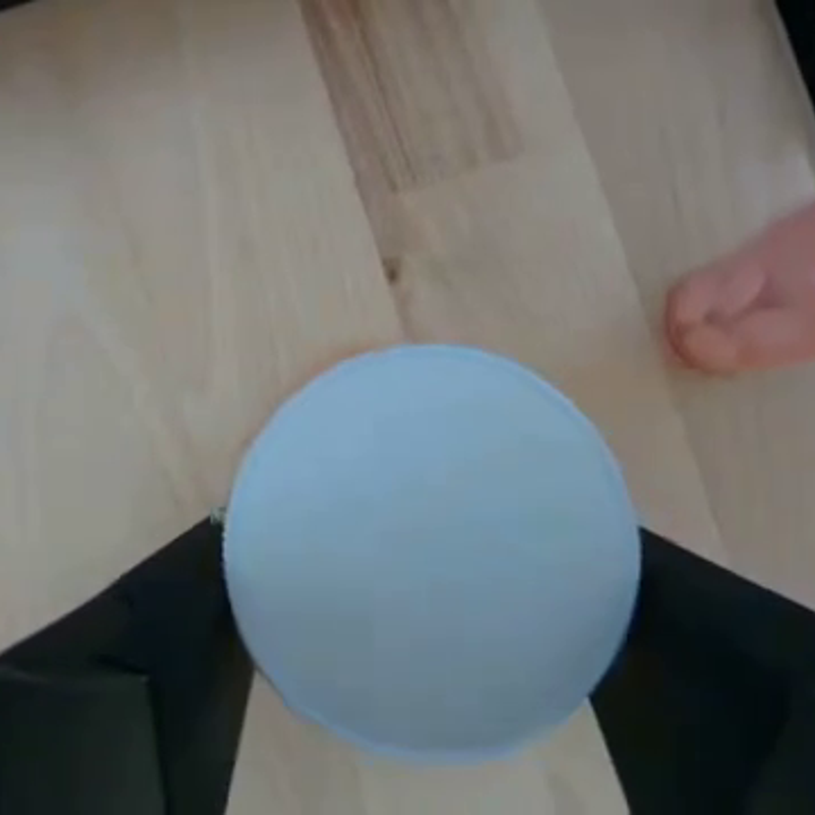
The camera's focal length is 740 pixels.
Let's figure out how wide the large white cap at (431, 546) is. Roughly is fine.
Looks like 2in.
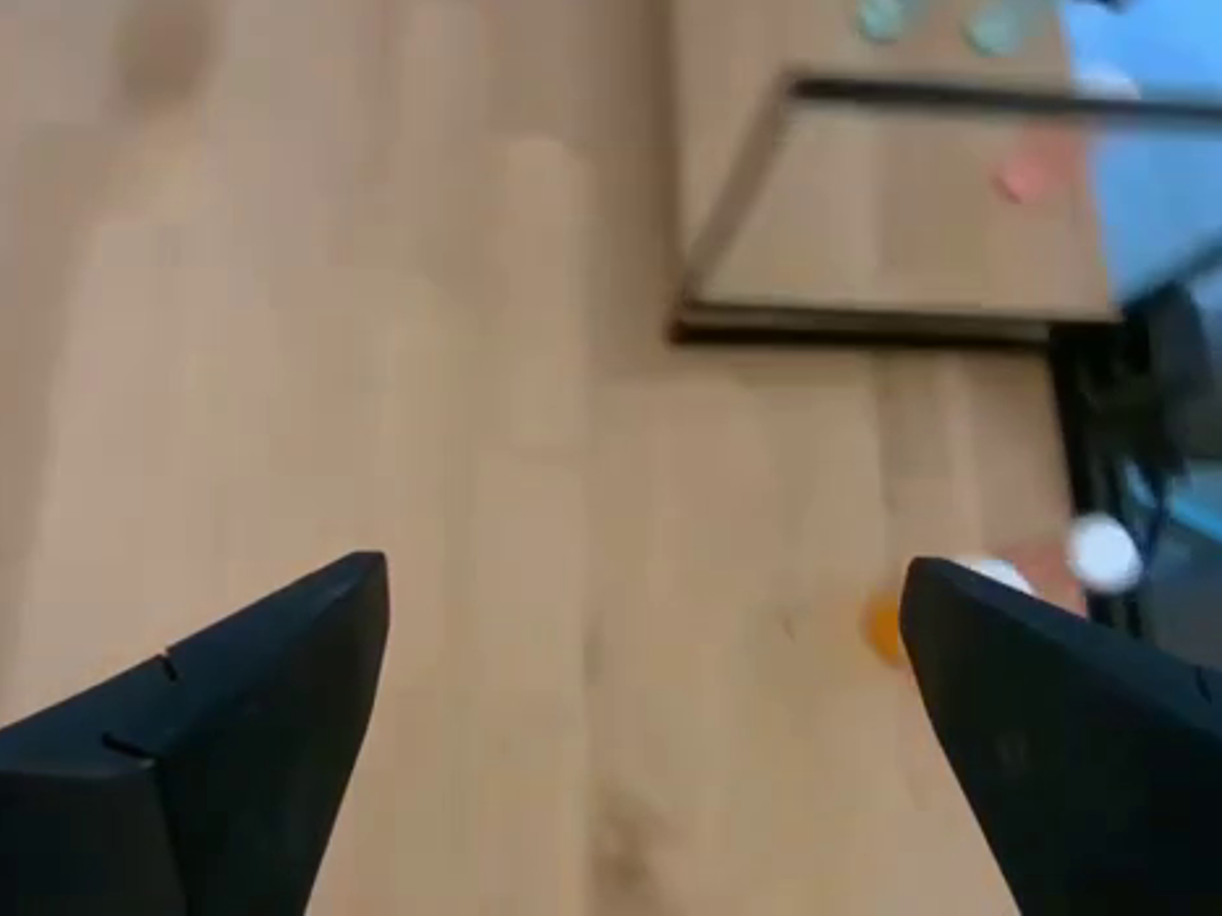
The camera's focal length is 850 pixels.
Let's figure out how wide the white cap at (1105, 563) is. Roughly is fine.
Looks like 1in.
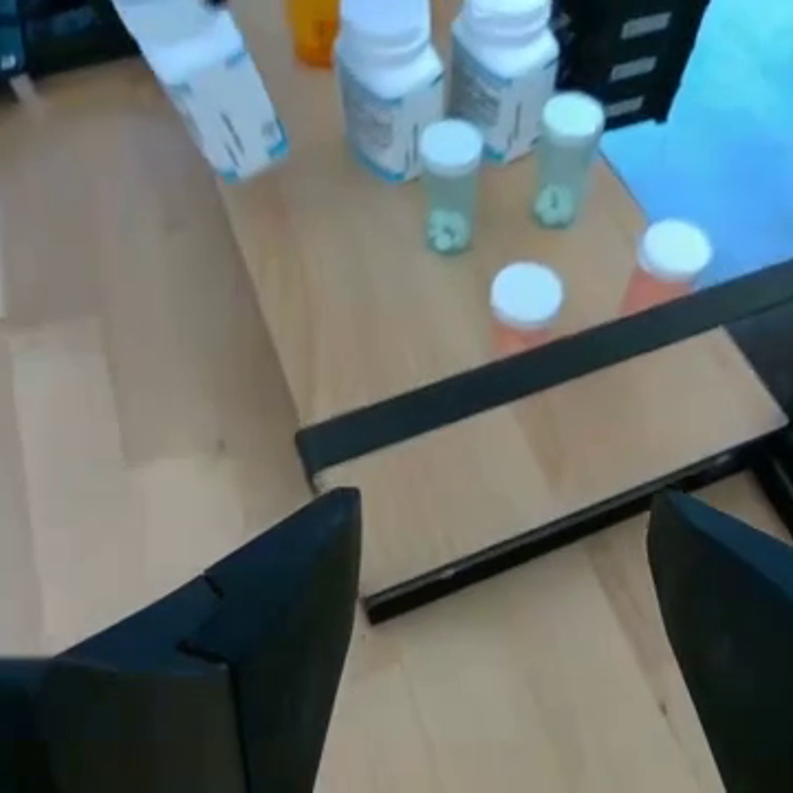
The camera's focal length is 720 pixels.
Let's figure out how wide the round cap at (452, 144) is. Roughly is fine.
Looks like 1in.
